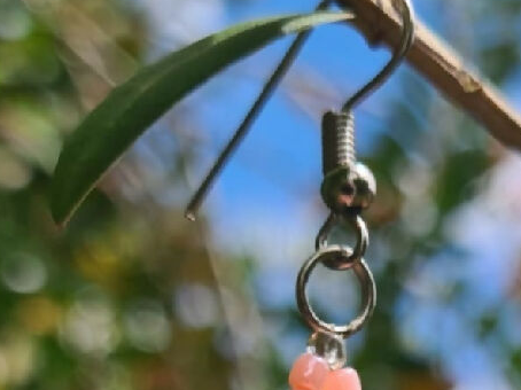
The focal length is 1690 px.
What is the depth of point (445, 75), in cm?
10.7
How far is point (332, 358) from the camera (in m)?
0.113
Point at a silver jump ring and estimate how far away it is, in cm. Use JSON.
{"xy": [336, 264], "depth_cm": 11.4}
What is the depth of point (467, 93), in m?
0.108
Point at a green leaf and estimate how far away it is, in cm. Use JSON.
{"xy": [157, 102], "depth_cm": 9.8}
